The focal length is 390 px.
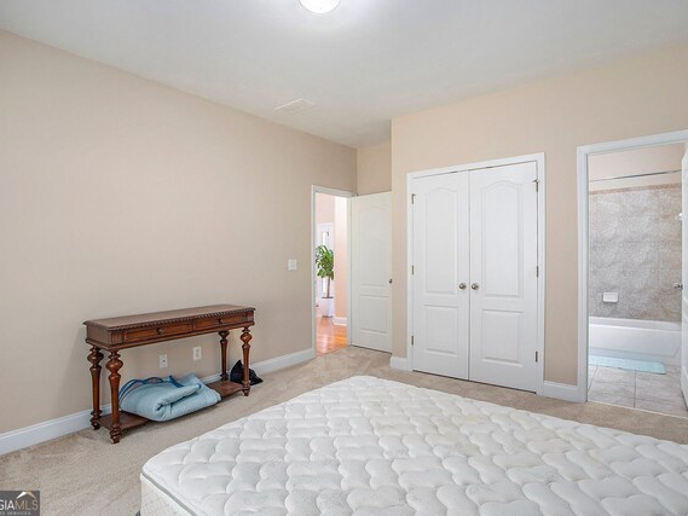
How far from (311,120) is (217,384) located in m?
2.89

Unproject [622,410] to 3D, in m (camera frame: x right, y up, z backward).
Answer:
(2.22, -1.22, -3.11)

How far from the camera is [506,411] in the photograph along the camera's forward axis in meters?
1.82

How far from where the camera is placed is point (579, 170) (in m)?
3.26

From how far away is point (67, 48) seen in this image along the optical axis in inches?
112

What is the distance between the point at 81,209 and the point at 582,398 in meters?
4.24

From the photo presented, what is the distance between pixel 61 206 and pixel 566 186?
3953 mm

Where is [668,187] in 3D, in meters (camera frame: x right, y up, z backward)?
(4.08, 0.88, -4.90)

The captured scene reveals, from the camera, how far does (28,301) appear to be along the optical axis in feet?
8.82

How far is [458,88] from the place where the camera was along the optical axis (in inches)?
140

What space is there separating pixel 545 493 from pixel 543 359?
101 inches

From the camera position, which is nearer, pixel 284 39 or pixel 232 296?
pixel 284 39

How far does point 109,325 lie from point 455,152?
3.34 meters

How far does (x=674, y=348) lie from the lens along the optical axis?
14.6 ft

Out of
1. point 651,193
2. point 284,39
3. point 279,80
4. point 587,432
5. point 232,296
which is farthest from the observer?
point 651,193

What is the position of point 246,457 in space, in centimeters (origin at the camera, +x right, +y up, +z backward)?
(-35, -72, -142)

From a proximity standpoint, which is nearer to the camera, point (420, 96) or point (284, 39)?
point (284, 39)

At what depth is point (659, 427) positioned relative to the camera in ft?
9.11

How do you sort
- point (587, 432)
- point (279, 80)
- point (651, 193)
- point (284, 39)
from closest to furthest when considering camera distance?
point (587, 432) < point (284, 39) < point (279, 80) < point (651, 193)

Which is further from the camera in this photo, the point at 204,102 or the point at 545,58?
the point at 204,102

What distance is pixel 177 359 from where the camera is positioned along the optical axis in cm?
354

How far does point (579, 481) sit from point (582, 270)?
2438 millimetres

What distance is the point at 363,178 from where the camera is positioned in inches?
216
